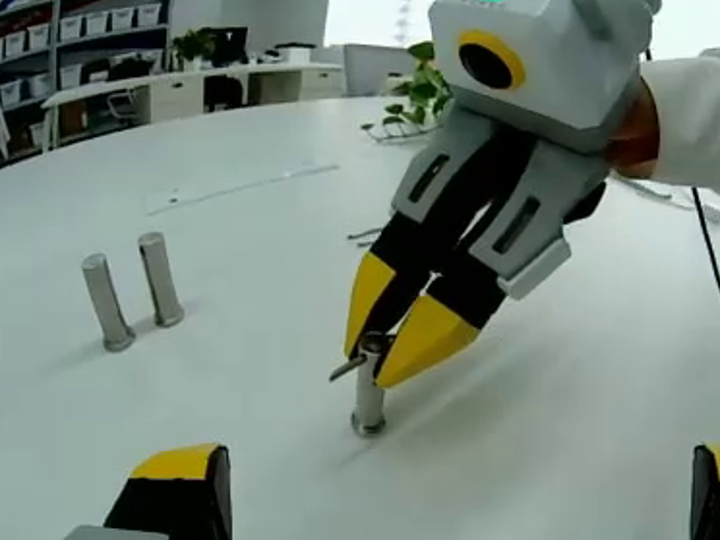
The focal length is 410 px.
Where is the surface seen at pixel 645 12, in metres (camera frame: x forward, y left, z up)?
(0.089, -0.086, 0.086)

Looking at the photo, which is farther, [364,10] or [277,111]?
[364,10]

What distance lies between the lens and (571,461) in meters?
0.188

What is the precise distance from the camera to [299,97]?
9.833 ft

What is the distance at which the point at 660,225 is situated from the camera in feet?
1.703

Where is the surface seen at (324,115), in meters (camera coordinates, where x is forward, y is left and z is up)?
(0.996, 0.104, 0.390)

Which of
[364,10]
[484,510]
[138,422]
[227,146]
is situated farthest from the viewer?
[364,10]

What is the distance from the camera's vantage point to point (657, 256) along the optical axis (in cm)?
41.6

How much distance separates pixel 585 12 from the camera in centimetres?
10.0

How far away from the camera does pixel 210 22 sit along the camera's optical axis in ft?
14.126

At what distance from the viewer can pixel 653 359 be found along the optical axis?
10.06 inches

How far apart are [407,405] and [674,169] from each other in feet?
0.650

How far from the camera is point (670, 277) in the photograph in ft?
1.219

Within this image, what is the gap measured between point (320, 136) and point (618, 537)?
0.775 m

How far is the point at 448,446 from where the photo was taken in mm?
203

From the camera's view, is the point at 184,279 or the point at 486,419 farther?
the point at 184,279

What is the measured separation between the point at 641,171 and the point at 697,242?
0.482 metres

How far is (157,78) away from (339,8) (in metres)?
2.234

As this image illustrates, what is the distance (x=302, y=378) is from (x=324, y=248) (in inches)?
6.47

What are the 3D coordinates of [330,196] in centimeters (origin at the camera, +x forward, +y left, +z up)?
(50.0, 3.8, 8.9)

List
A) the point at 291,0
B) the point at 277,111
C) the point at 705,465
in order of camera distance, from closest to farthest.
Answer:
the point at 705,465 < the point at 277,111 < the point at 291,0

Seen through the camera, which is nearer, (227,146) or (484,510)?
(484,510)

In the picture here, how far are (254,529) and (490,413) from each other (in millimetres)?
148
